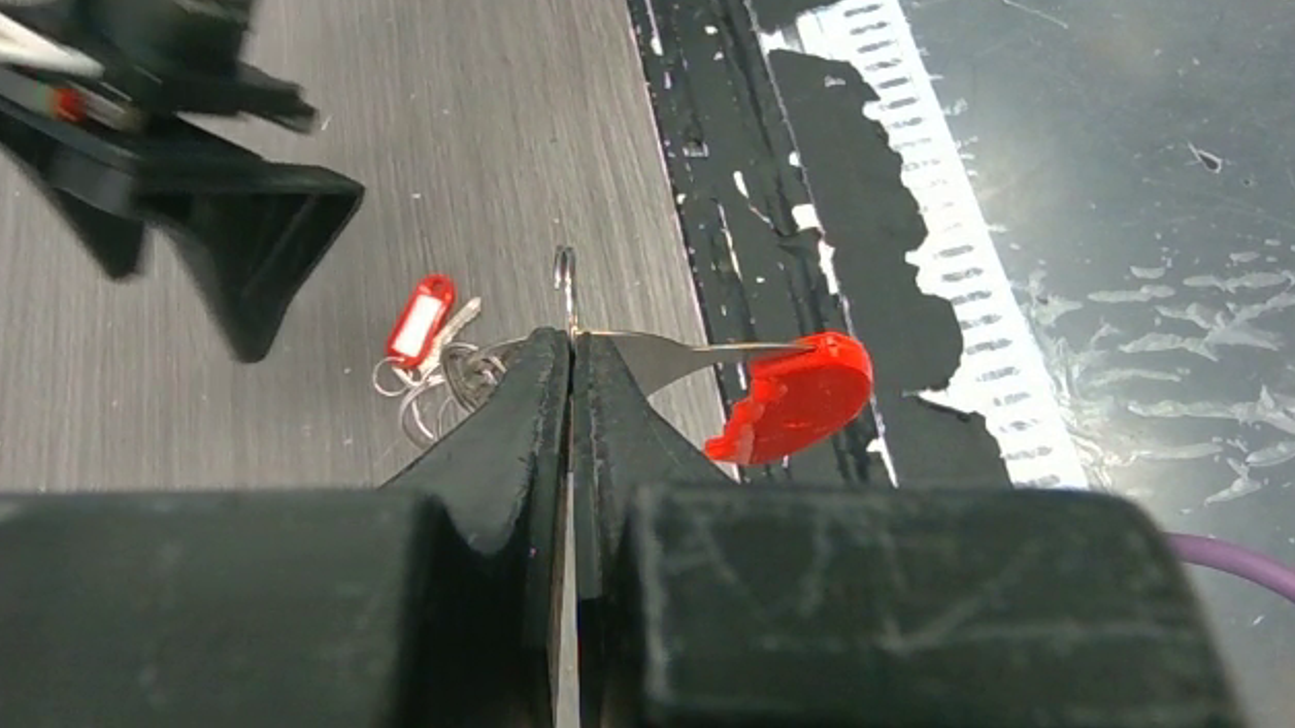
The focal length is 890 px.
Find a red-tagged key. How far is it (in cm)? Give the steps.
Location: (432, 298)
Edge pixels: (399, 366), (443, 277)
Size in pixels = sqrt((443 - 399)^2 + (366 - 277)^2) = 99 px
True size: about 4.7 cm
Depth = focal length * true size / size in pixels = 890 * 4.7 / 99 = 42.3 cm
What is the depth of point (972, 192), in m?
0.390
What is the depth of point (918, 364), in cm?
36.7
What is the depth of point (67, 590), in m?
0.032
